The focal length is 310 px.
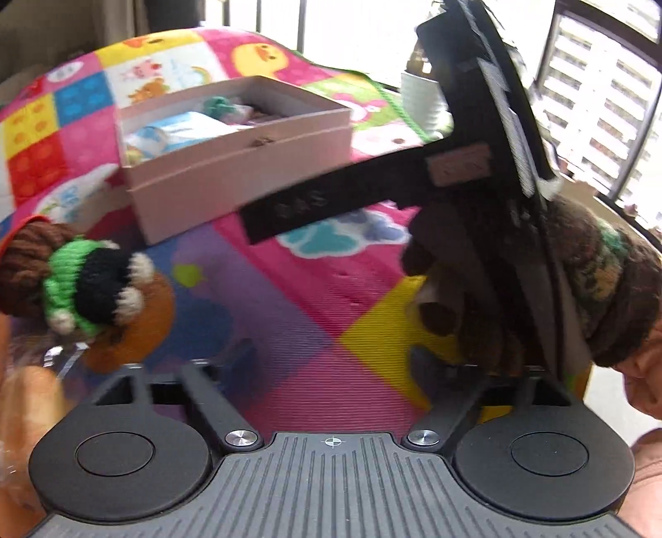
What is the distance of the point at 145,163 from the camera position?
16.4 cm

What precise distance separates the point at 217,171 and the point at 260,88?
0.223m

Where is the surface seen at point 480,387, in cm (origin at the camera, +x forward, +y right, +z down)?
(8.1, 4.4, 3.4)

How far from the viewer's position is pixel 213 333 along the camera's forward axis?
0.163 m

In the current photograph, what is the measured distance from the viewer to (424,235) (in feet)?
0.482

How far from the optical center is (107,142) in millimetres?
318

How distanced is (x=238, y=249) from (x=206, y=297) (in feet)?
0.150

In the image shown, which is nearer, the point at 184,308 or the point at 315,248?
the point at 184,308

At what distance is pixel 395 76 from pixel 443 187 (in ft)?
7.857

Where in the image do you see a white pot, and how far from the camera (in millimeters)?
[421, 99], 1347 millimeters

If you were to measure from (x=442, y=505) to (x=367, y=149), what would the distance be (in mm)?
352

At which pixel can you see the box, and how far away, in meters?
(232, 165), 0.207 meters

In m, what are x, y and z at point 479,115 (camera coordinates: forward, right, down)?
(0.080, 0.046, -0.049)

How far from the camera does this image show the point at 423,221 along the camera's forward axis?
5.61 inches

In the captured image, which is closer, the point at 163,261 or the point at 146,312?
the point at 146,312

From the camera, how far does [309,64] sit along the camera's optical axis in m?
0.531

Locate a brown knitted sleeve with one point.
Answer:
[599, 269]

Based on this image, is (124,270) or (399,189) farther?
(124,270)

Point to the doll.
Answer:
(83, 285)

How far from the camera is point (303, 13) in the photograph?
1.960 metres

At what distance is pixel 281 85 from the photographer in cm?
31.3
